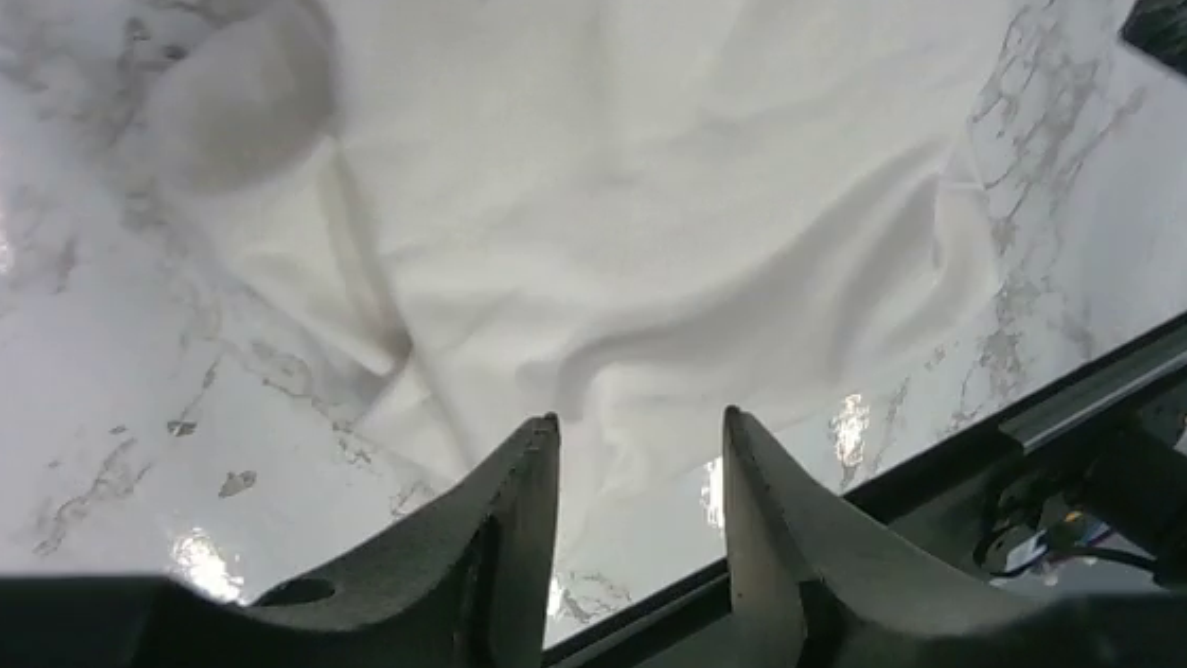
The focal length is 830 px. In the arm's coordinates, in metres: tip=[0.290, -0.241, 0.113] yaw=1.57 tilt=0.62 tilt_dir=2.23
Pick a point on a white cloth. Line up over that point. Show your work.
White cloth: pixel (594, 155)
Spot straight below the gripper: (465, 250)
Offset right in the picture ≈ 0.040 m
Offset up in the picture ≈ 0.018 m
Picture right, in the arm's axes = (cos(yaw), sin(yaw)) = (cos(1.57), sin(1.57)) = (0.001, 1.000)
Picture up, in the arm's axes = (-sin(yaw), cos(yaw)) = (-1.000, 0.001)
Move = offset right * picture right + offset up * picture up = 0.040 * (0.001, 1.000) + 0.018 * (-1.000, 0.001) = (-0.018, 0.040) m
Target = tip + move = (0.290, -0.241) + (-0.018, 0.040) = (0.272, -0.201) m
Distance to move = sqrt((-0.018)^2 + 0.040^2) = 0.044 m
Lined up before moving (within 0.02 m)? 0.044 >= 0.02, so no
